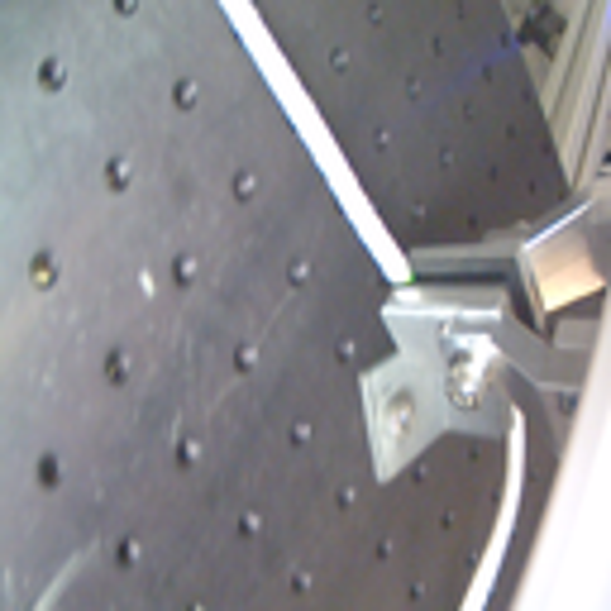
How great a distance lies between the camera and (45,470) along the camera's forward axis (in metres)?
0.10

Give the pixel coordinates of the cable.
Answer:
(317, 131)

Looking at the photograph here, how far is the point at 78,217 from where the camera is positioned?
4.28 inches

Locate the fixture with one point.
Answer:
[441, 384]

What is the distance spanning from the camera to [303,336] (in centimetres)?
14.5

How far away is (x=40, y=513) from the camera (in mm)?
102

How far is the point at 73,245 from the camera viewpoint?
108 mm

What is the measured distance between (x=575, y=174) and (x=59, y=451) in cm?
30.3

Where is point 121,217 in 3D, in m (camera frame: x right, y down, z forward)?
(-0.043, -0.016, 0.115)

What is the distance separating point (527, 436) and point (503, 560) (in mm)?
45

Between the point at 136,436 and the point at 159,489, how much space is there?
0.039 ft

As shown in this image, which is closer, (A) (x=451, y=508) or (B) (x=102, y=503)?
(B) (x=102, y=503)

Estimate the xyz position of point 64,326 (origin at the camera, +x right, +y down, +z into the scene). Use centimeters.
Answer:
(-5.4, 0.3, 10.7)

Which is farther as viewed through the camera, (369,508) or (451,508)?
(451,508)

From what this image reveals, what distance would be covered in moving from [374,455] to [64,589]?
9.8 cm

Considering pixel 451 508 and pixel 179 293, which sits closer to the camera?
pixel 179 293

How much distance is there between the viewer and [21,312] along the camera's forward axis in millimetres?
101

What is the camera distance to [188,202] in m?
0.12

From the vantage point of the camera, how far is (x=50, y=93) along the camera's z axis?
0.10 metres
